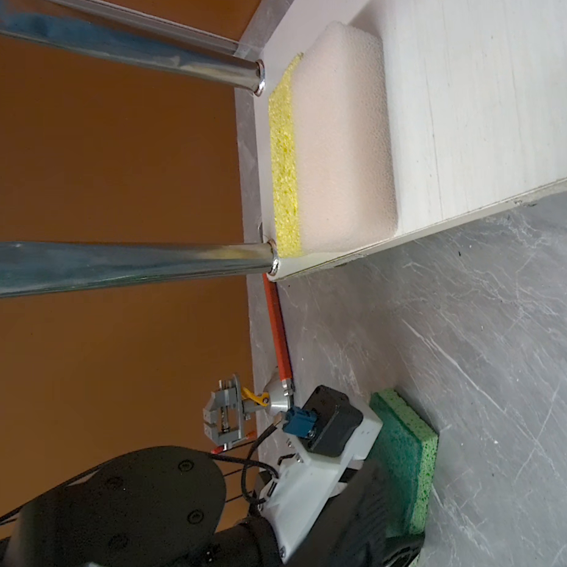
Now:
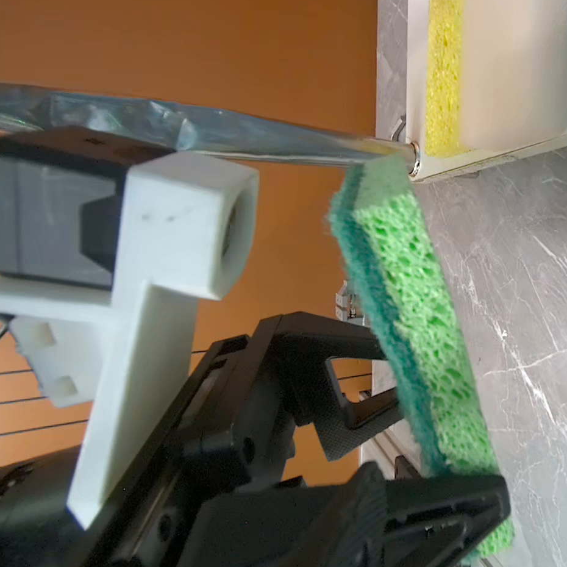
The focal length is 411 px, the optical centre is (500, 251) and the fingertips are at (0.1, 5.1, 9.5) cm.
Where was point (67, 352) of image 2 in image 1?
out of view
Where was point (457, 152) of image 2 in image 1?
[307, 253]
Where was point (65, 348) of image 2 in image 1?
out of view
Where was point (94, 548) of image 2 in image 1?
out of view
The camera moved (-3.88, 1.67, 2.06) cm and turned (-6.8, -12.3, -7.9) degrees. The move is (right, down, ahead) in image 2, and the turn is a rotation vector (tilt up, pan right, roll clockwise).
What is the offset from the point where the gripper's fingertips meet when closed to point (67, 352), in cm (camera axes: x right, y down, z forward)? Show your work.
In image 1: out of view, so can't triangulate
Depth by eye ≈ 11.4 cm
Right of the camera ≈ -12.1 cm
Down from the camera ≈ 2.6 cm
Offset = (right, down, depth) - fingertips = (-12.1, 2.6, 11.4) - (0.1, 5.1, 9.5) = (-12.2, -2.5, 1.9) cm
Would the fingertips close on that exact spot? no
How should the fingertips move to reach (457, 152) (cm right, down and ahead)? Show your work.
In image 1: (307, 253)
Lens distortion: small
Without the rotation = (307, 253) rotated by (6.8, 12.3, 7.9) degrees = (409, 186)
Shift in x = 409 - 457 = -48 px
Pixels from centre = 409 - 500 = -91 px
Depth = (focal length × move right - pixels from centre × move ahead) / shift = (411 × (-3.88) - (-91) × 2.06) / (-48) = (-1594.68 - (-187.46)) / (-48) = -1407.22 / (-48) = 29.3 cm
Right of the camera ≈ -3.0 cm
Down from the camera ≈ -6.5 cm
Offset = (right, down, depth) - fingertips = (-3.0, -6.5, 29.3) - (0.1, 5.1, 9.5) = (-3.1, -11.6, 19.8) cm
Would the fingertips close on that exact spot? no
